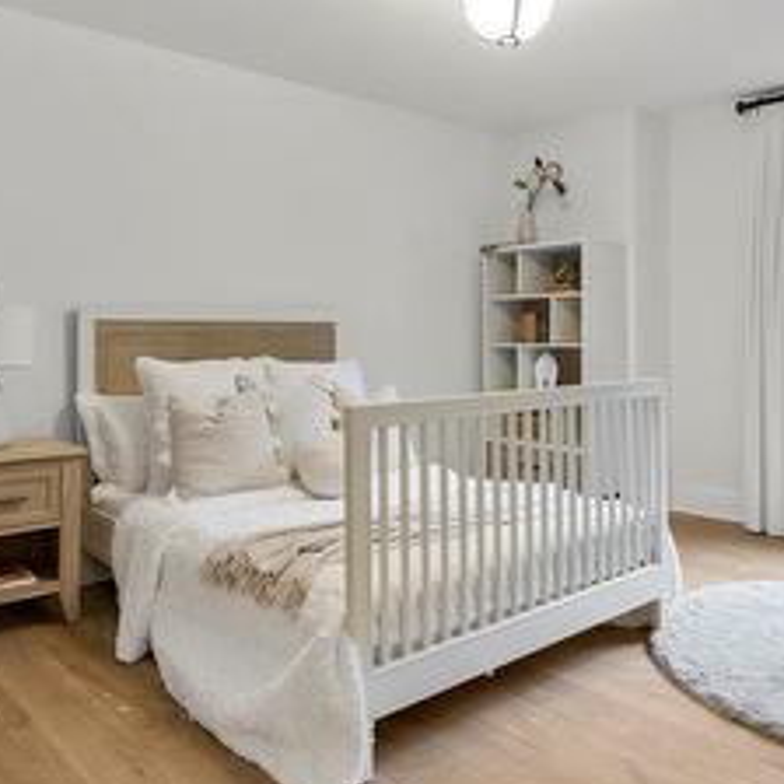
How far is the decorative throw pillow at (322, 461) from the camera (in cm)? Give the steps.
Edge pixels: (328, 432), (328, 499)
True size ≈ 24.9 cm
Apparent size = 499 − 432 = 67 px
Focal length ≈ 780 px
Distance from the camera = focal length × true size / apparent size = 780 × 24.9 / 67 = 289.9 cm
